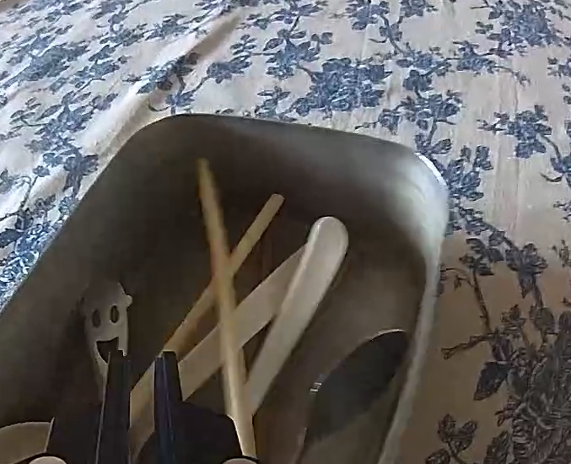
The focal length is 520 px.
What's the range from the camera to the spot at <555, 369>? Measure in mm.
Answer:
Estimated at 180 millimetres.
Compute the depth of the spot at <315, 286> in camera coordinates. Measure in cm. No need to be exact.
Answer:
The depth is 18 centimetres.
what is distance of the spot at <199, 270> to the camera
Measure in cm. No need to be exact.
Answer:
It's 22 centimetres away.
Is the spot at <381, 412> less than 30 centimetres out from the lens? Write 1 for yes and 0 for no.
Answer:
1
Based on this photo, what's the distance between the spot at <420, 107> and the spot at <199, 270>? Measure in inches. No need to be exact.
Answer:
6 inches
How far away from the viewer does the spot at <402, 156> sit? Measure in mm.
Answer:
182 millimetres from the camera.
